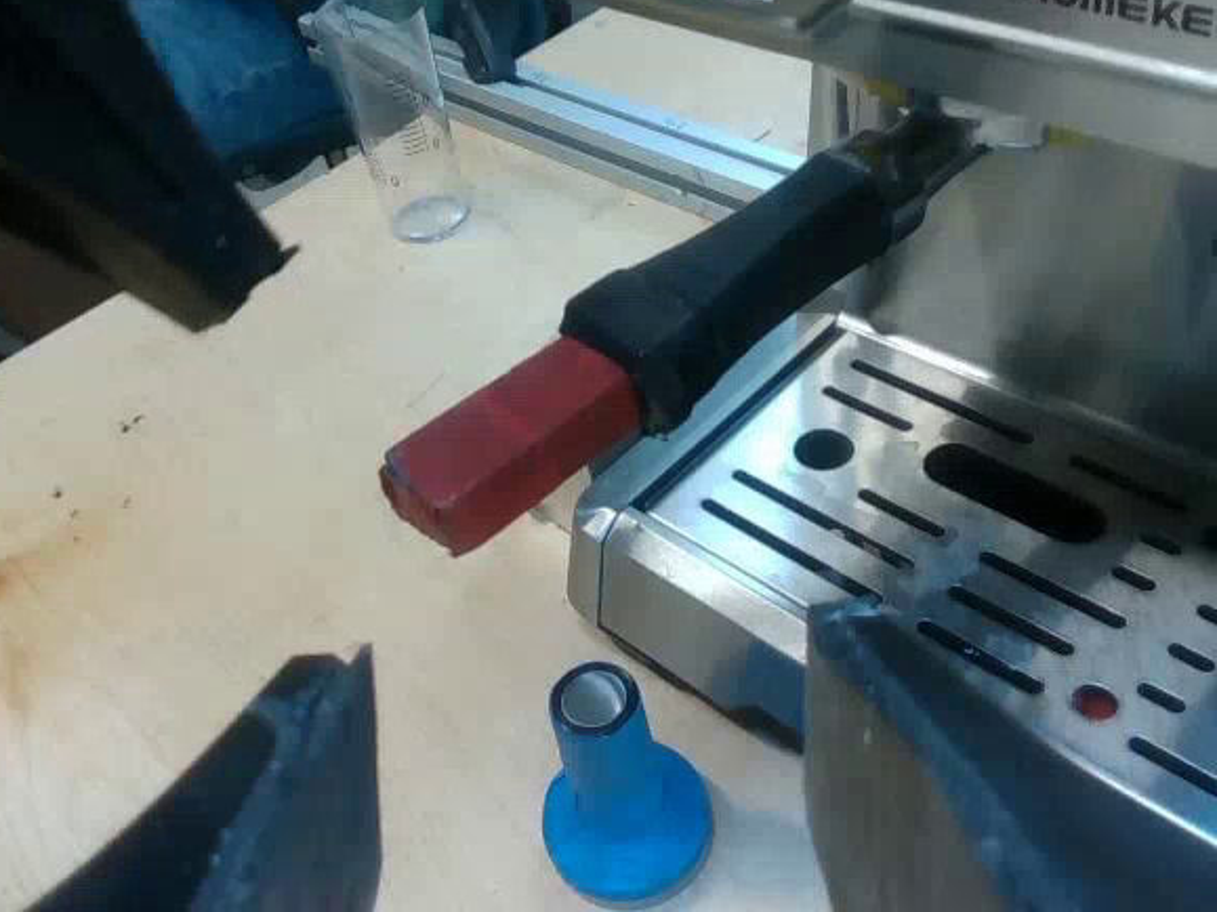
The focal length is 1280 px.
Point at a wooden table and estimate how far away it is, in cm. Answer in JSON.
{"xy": [190, 471], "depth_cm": 55.1}
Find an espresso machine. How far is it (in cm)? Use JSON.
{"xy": [1052, 30], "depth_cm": 21.3}
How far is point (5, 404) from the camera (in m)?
0.610
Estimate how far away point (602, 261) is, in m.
0.609
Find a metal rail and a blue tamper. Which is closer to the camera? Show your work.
Metal rail: at (608, 127), depth ~ 64.8 cm
Blue tamper: at (625, 799), depth ~ 35.6 cm
Depths: 35.6 < 64.8
Closer: blue tamper
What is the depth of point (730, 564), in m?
0.386
